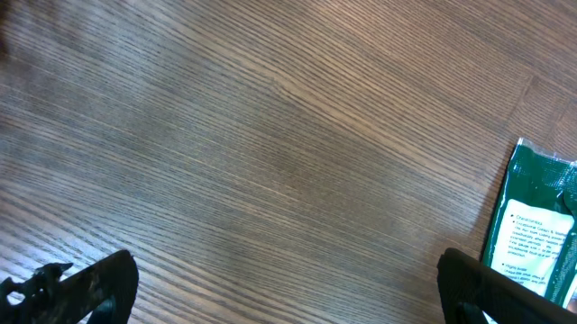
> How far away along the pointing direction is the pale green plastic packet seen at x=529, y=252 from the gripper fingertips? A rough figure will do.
101 millimetres
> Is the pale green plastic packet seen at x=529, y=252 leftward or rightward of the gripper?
right
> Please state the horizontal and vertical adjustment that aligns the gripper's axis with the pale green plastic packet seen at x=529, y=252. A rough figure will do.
187 millimetres right; 89 millimetres down
